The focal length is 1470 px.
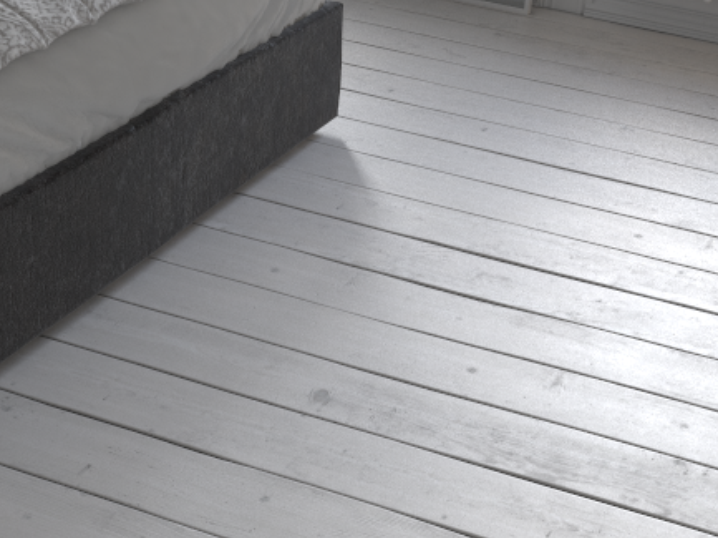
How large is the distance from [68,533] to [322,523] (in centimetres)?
37

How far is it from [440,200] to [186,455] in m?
1.10

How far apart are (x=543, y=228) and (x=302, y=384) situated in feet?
2.70

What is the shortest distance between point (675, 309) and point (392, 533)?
93cm

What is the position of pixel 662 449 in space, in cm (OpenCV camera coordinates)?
(51, 30, 242)

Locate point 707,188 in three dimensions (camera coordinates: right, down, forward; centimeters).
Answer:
(81, -19, 337)

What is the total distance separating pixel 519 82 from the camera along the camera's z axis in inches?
155

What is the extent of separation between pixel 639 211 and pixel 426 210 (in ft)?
1.57

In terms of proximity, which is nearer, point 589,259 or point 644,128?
point 589,259

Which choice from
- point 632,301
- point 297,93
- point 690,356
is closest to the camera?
point 690,356

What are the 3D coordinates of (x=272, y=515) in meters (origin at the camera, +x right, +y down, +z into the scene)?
(-0.13, 0.37, 2.22)

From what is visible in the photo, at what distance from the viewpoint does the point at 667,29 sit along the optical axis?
4.38 m

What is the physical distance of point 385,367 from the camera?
261cm

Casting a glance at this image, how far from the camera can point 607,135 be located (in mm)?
3628

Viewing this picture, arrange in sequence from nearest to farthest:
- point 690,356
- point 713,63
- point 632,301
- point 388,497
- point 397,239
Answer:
point 388,497, point 690,356, point 632,301, point 397,239, point 713,63

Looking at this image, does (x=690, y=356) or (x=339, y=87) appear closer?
(x=690, y=356)

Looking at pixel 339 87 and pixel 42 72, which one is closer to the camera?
pixel 42 72

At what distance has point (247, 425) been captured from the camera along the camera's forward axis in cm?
243

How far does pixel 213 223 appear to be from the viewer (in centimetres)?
308

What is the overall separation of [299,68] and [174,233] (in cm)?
56

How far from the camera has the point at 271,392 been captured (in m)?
2.52

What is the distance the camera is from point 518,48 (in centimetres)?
416

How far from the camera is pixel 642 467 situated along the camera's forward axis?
2370mm
